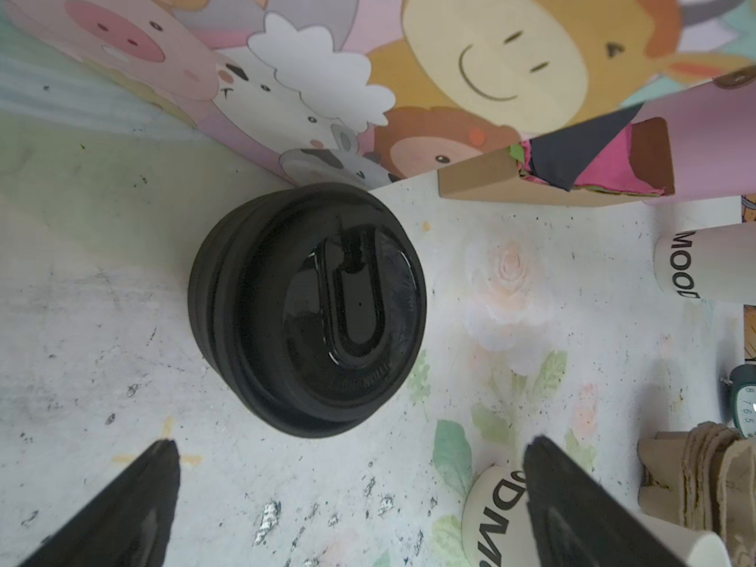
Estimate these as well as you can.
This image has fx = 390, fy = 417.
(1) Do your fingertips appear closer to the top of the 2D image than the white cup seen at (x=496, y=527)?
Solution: yes
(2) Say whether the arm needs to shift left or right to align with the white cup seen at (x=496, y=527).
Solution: right
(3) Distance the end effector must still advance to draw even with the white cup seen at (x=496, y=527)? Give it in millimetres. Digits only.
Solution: 66
